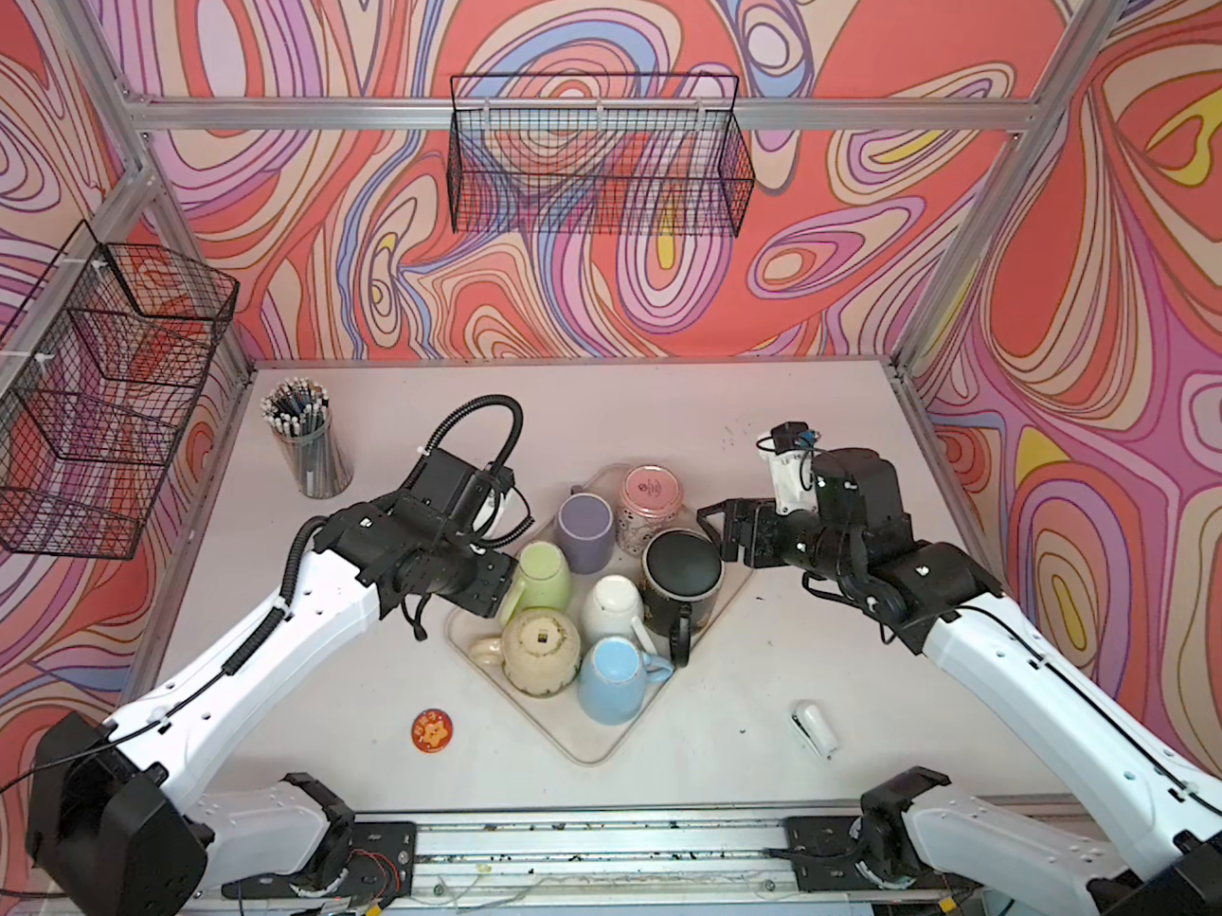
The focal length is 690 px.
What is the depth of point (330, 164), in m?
0.98
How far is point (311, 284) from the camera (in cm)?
114.2
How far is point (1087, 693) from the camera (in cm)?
46.6
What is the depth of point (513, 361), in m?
1.27
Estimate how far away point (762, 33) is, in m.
0.86
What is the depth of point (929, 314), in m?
1.18
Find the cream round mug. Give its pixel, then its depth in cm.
(538, 651), 80.5 cm
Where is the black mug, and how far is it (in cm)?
(679, 589), 82.6 cm
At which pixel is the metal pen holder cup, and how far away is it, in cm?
(319, 465), 100.8 cm
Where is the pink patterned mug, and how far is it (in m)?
(649, 495), 0.919 m
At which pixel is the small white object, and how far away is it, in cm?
(807, 716), 81.9 cm
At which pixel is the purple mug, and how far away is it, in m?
(584, 521), 0.929 m
